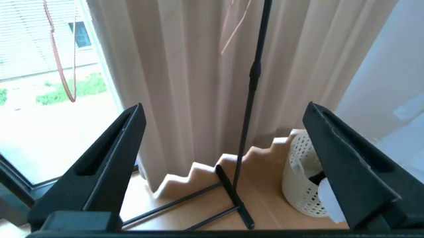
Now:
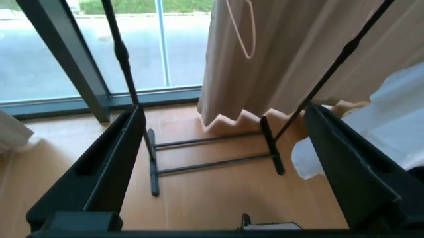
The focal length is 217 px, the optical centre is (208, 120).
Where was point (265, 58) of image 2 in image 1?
[191, 105]
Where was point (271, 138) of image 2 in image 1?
[231, 187]
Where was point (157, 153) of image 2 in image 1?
out of view
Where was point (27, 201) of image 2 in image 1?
out of view
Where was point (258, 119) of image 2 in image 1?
[213, 169]
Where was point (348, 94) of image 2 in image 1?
[294, 121]
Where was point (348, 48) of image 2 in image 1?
[254, 72]
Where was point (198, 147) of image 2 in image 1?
[149, 221]
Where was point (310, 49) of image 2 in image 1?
[233, 86]
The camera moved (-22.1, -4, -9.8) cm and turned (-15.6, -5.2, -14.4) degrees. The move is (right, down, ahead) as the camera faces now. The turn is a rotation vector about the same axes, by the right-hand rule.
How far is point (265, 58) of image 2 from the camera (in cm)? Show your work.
In image 1: (191, 105)
Lens distortion: small
With the camera's turn undone = (191, 105) rotated by (15.6, 5.2, 14.4) degrees = (222, 42)
Disparity in x = 222 - 265 = -43 px
Pixels from centre = 222 - 208 = 14 px
Depth = (focal length · move right - pixels from centre · move ahead) / disparity = (217 · (-22.1) - 14 · (-9.8)) / (-43) = (-4795.7 - (-137.2)) / (-43) = -4658.5 / (-43) = 108.3 cm
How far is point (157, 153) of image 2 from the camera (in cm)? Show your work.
In image 1: out of view, so can't triangulate
Depth ≈ 131.3 cm
